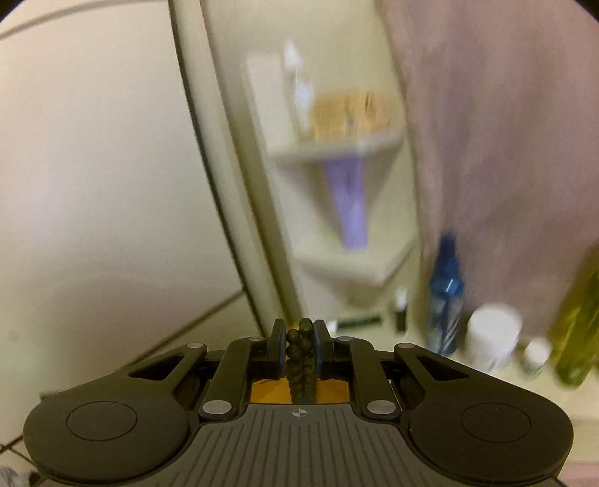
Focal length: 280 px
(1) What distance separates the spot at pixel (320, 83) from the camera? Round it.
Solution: 30 cm.
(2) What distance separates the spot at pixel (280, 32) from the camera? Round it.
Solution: 29 cm.
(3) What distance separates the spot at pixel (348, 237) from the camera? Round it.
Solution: 31 cm.
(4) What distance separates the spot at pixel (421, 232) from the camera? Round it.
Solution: 31 cm.
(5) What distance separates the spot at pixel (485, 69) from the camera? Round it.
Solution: 16 cm.
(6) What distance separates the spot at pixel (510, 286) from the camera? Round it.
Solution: 23 cm.
